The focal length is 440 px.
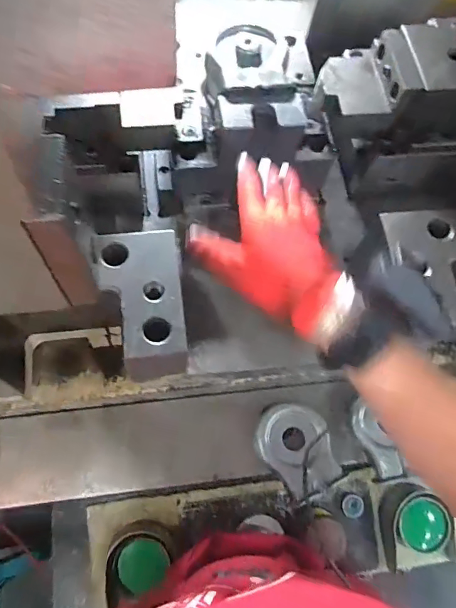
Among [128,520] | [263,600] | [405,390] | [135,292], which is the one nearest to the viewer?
[263,600]

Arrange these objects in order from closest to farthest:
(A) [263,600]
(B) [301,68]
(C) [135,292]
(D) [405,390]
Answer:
(A) [263,600] → (D) [405,390] → (C) [135,292] → (B) [301,68]

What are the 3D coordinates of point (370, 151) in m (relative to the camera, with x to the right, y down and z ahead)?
(0.172, -0.186, 0.565)

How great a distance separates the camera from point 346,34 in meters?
0.679

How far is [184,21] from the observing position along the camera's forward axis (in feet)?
1.989

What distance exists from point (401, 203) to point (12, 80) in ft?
1.781

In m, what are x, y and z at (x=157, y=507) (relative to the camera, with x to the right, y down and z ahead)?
(-0.093, 0.264, 0.564)

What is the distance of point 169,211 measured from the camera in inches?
22.43

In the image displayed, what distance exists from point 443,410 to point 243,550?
0.911ft

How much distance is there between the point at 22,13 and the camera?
10.8 cm

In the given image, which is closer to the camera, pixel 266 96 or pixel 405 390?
pixel 405 390

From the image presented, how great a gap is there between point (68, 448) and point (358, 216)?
0.490m

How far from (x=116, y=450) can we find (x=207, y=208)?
0.342 m

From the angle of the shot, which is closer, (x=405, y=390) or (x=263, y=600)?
(x=263, y=600)

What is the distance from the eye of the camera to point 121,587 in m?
0.505

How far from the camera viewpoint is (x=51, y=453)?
1.867 ft

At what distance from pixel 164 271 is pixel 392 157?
311mm

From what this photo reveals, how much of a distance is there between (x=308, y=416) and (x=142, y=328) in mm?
296

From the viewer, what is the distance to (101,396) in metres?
0.561

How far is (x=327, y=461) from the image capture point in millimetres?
575

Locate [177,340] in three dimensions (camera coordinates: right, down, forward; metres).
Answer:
(-0.048, 0.035, 0.410)

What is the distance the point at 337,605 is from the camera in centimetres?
26.6

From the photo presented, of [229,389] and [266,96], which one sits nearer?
[266,96]
